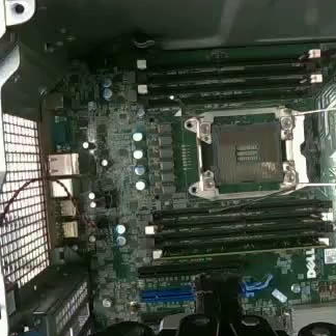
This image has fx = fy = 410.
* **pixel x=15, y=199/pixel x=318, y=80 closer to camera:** Pixel x=15, y=199
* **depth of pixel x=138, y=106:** 35.1 cm
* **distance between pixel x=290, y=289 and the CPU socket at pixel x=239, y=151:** 13.0 cm
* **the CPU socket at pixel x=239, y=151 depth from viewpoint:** 34.7 cm
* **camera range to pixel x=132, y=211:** 35.4 cm
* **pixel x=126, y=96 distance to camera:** 35.2 cm
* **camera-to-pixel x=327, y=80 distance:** 34.3 cm
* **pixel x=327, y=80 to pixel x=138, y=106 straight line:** 16.4 cm
